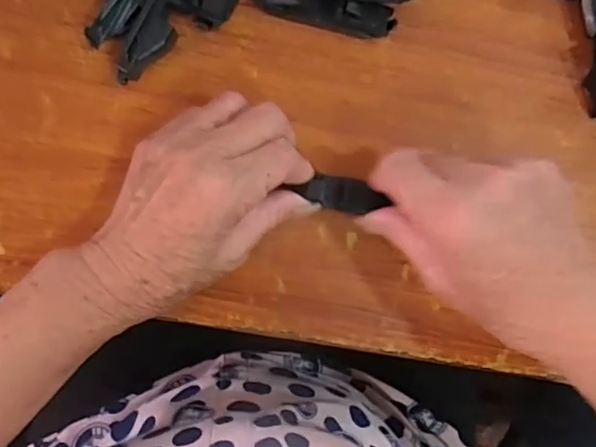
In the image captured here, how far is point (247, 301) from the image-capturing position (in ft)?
1.116

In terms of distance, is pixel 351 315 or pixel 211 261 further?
pixel 351 315

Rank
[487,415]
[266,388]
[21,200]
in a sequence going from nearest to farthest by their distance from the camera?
[21,200] < [266,388] < [487,415]

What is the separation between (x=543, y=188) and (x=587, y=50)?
0.403ft

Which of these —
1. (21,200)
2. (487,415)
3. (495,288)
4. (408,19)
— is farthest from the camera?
(487,415)

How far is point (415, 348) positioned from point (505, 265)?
10.5 cm

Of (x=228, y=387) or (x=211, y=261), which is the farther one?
(x=228, y=387)

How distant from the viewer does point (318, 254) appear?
1.134 feet

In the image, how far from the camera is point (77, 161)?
0.322m

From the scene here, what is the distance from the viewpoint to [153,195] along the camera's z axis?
287mm

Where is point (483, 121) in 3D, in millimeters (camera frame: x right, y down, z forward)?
(106, -57, 357)

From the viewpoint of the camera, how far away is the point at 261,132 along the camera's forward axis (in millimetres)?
289

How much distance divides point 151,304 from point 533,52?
25.9 cm

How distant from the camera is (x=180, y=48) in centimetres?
32.8

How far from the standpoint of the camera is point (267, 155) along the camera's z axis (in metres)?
0.289

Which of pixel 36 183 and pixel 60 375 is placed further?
pixel 36 183

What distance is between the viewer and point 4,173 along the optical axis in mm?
318

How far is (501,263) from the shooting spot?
270 mm

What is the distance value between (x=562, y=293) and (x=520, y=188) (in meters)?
0.051

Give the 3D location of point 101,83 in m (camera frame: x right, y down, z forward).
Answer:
(-0.108, -0.076, 0.325)

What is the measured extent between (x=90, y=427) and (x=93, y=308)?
0.543 ft

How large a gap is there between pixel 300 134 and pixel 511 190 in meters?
0.121

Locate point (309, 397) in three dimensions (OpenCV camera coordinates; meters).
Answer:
(0.007, 0.118, 0.394)
